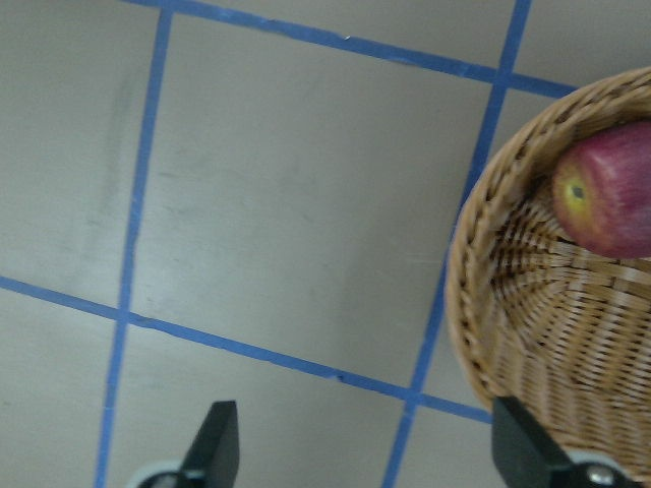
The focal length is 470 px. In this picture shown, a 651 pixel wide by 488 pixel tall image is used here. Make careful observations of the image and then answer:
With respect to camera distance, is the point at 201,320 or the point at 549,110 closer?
the point at 549,110

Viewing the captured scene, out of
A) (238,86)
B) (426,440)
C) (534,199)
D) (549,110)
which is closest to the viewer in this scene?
(549,110)

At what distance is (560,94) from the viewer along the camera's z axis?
0.31 meters

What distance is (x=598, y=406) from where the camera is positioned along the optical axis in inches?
12.69

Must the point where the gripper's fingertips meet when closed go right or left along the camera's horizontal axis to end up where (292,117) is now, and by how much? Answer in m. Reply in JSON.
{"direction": "left", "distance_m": 0.037}

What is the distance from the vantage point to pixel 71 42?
0.34 metres

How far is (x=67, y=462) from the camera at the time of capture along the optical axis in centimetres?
41.5

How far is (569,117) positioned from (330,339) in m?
0.22

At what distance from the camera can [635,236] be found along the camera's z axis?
0.25 metres

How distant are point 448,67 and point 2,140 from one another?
33.9 cm

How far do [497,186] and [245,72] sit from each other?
0.19m

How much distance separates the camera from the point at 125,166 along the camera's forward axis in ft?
1.17

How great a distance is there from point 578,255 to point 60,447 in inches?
17.66

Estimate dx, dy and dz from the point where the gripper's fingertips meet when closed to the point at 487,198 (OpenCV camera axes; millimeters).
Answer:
(78, -83, 106)

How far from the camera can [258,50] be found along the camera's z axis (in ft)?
1.08

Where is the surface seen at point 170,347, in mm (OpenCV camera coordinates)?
(-127, 83, 381)

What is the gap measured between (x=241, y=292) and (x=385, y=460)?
17.6 cm

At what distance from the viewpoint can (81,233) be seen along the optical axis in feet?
1.22

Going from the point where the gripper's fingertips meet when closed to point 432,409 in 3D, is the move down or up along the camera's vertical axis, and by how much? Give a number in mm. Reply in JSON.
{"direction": "down", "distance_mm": 69}

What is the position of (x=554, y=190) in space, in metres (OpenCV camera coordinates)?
(0.140, -0.033, 0.290)

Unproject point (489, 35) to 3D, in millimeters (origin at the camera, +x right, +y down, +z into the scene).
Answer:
(106, -137, 310)

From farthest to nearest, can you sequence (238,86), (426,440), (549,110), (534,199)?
(426,440)
(238,86)
(534,199)
(549,110)

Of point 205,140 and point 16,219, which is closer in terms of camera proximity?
point 205,140

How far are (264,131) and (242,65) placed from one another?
0.05m

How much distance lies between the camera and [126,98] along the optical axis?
1.140 ft

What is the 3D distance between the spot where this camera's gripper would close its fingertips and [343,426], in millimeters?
233

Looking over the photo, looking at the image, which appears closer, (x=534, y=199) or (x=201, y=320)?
(x=534, y=199)
